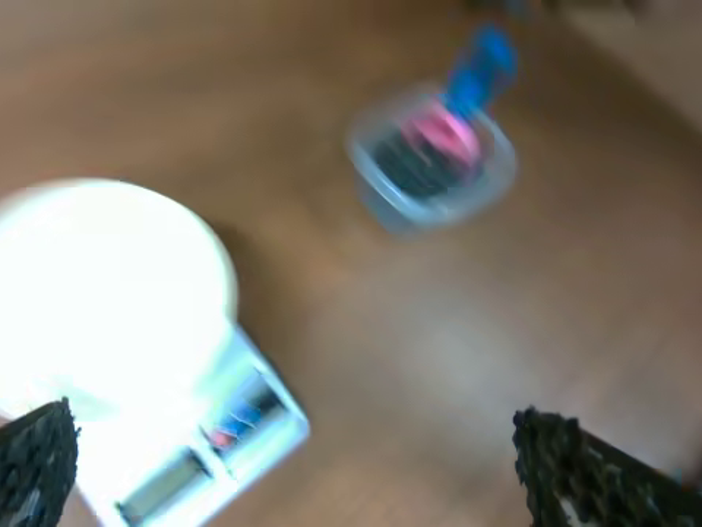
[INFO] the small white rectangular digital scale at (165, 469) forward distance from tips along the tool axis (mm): 168
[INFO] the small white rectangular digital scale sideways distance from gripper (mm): left 101
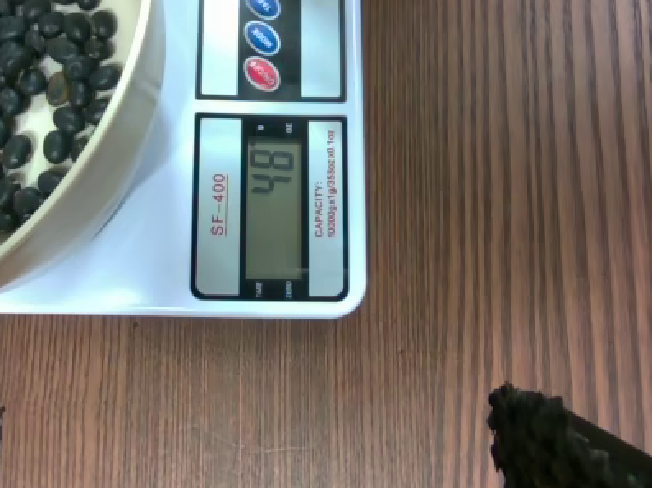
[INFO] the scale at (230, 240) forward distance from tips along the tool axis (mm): 98
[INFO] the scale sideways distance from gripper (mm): left 10
